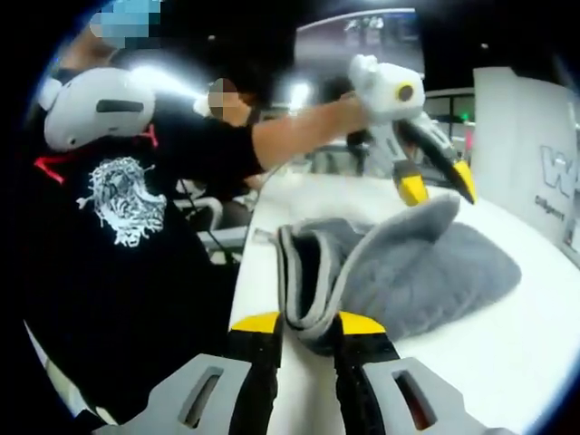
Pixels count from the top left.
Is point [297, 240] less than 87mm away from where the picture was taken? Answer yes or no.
No.

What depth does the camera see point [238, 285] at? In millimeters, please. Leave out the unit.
161

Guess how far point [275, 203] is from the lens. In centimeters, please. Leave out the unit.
36.6

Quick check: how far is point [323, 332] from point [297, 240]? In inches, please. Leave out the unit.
4.4

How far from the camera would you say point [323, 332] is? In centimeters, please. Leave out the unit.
9.4

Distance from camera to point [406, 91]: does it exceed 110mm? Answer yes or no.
Yes.

